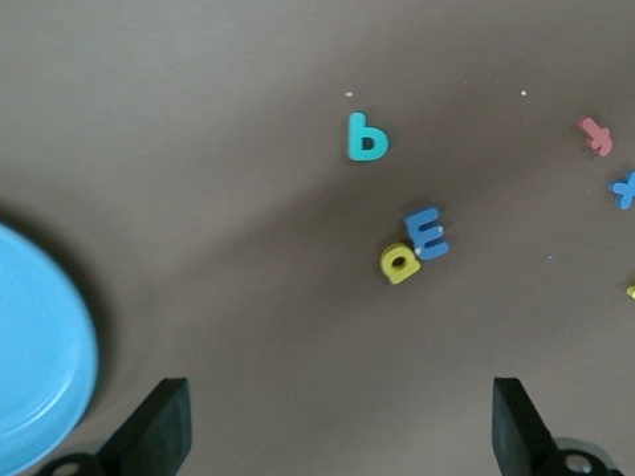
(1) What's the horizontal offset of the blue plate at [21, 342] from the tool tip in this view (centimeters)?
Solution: The lateral move that lines the hand up with the blue plate is 21.9 cm left.
